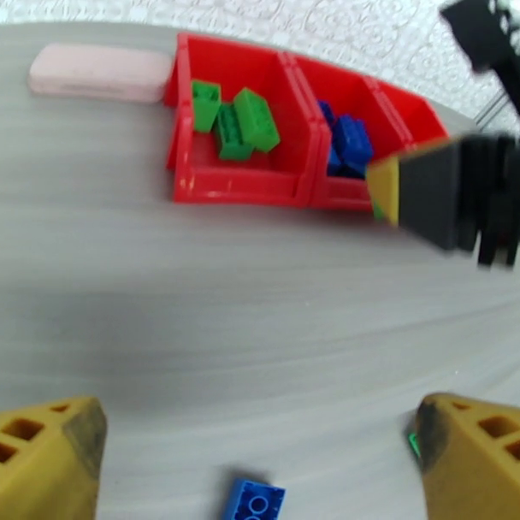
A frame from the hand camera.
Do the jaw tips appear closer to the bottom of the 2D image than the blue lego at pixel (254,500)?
no
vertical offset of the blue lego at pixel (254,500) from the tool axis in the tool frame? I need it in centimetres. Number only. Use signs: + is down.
15
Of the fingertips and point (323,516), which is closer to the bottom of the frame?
point (323,516)
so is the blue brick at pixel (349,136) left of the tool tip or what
no
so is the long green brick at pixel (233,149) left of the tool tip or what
yes
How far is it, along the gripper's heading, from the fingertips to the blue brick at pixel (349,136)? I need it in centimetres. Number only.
31
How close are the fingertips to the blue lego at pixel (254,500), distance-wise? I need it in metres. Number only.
0.16
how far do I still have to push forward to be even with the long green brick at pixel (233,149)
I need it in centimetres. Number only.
28
